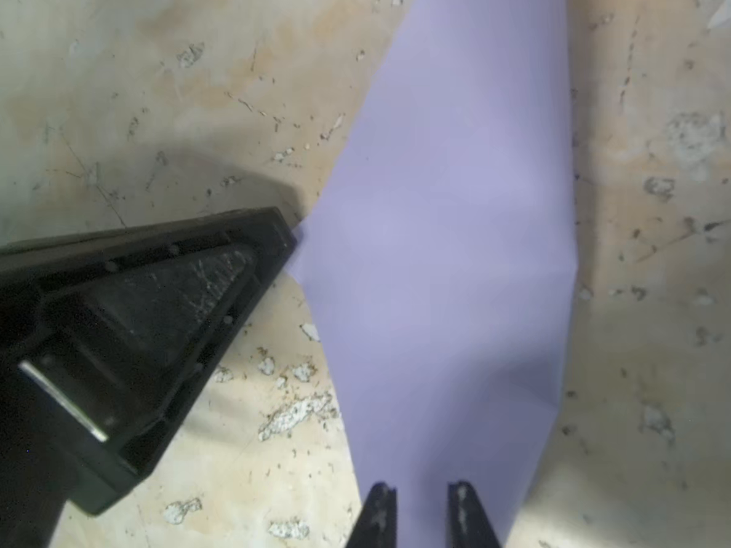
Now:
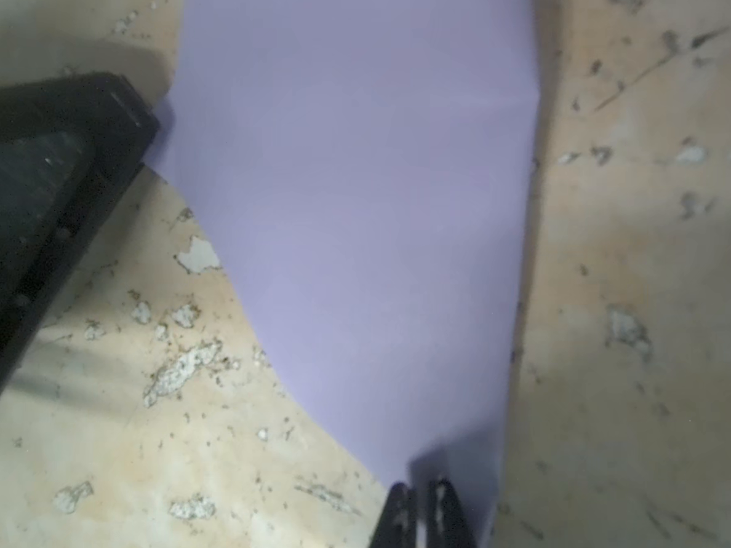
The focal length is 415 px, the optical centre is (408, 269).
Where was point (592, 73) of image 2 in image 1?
[634, 237]
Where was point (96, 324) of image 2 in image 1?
[225, 370]
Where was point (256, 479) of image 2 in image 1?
[348, 509]
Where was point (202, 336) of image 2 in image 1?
[316, 389]
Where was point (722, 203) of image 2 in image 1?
[726, 337]
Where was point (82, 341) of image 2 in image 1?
[210, 382]
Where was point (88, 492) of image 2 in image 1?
[197, 507]
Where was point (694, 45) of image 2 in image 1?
[706, 229]
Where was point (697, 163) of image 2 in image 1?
[708, 308]
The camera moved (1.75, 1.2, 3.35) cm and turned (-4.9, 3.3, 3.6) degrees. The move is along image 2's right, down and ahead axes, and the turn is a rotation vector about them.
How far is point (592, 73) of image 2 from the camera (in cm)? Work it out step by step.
In image 1: (634, 237)
Lens distortion: small, but non-square pixels can throw off triangulation
Estimated depth ≈ 7.2 cm
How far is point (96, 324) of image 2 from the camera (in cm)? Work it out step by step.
In image 1: (225, 370)
Lens distortion: small
With the camera's turn undone = (225, 370) rotated by (4.9, -3.3, -3.6) degrees = (205, 347)
Parallax in x = 205 − 96 = 109 px
Pixels from centre = 205 − 408 = -203 px
Depth = (focal length × move right − pixels from centre × move ahead) ÷ parallax = (415 × 1.75 − (-203) × 3.35) ÷ 109 = (726.25 − (-680.05)) ÷ 109 = 1406.3 ÷ 109 = 12.9 cm
